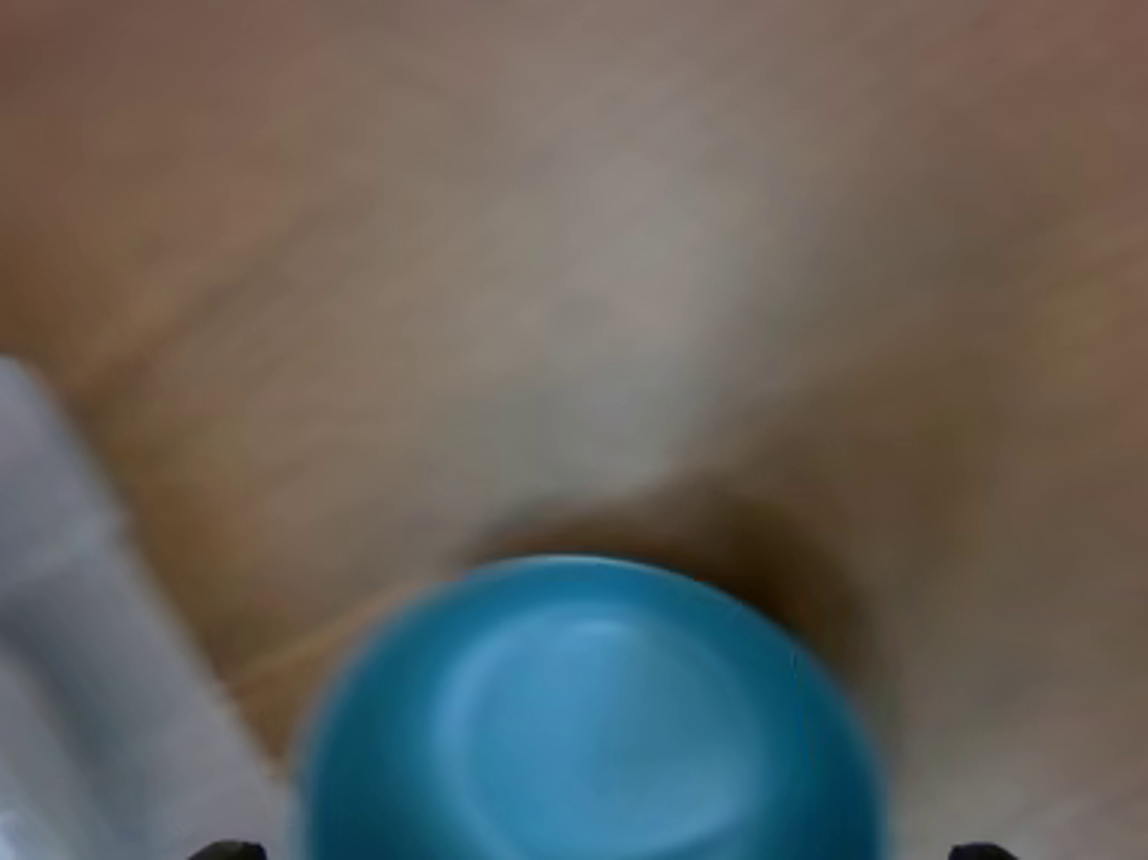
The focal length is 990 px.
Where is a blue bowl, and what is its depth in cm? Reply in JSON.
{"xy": [592, 831], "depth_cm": 34.1}
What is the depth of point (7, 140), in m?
0.32
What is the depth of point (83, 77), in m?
0.32
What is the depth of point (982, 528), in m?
0.31
